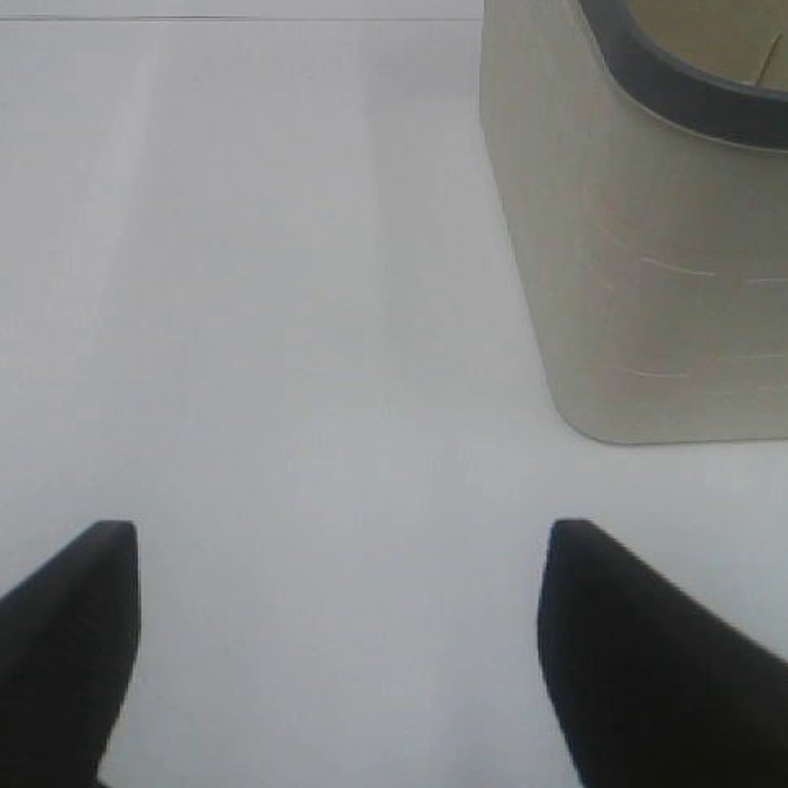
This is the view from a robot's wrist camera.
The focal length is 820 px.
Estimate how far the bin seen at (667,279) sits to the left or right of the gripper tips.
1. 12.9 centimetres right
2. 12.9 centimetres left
1

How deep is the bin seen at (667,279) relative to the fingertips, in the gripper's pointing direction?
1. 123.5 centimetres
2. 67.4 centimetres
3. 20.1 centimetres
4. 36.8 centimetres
3

